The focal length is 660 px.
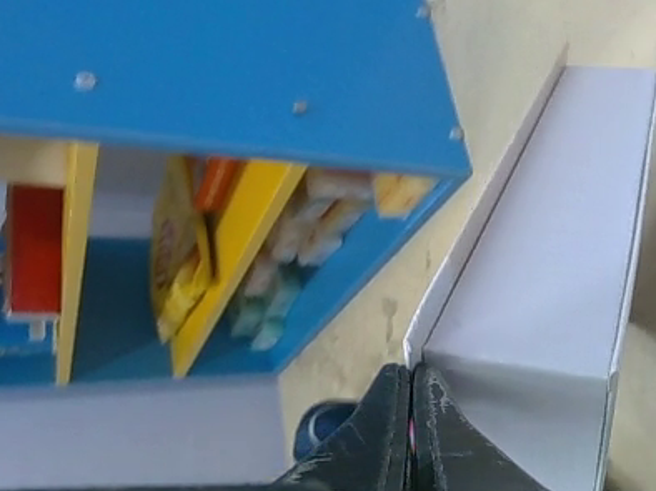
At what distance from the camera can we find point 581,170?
0.193m

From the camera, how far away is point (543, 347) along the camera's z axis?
0.452 feet

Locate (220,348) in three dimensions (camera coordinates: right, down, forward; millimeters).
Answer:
(-142, 139, 894)

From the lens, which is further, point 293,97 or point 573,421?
point 293,97

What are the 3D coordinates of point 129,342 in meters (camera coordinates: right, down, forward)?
(-0.248, 0.123, 0.858)

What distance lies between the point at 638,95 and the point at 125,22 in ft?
1.109

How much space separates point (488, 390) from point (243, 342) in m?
0.785

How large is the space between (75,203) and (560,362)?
41.7 centimetres

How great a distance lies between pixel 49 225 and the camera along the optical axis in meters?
0.647

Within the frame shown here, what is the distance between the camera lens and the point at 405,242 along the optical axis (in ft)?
1.947

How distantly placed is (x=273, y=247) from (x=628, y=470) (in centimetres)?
47.3

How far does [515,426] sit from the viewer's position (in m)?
0.147

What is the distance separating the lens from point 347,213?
652 millimetres

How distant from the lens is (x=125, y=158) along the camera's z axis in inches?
34.61

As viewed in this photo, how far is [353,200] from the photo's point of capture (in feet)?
2.079

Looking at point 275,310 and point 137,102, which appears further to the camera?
point 275,310

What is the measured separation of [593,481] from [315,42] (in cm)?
41.7

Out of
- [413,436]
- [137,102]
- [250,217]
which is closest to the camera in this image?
[413,436]

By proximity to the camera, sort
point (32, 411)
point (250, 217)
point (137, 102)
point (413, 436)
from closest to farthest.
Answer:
point (413, 436) < point (137, 102) < point (250, 217) < point (32, 411)

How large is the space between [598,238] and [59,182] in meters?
0.473

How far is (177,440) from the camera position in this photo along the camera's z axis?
0.885 meters

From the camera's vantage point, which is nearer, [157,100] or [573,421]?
[573,421]

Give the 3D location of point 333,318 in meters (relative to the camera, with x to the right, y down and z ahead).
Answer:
(0.007, 0.084, 0.748)
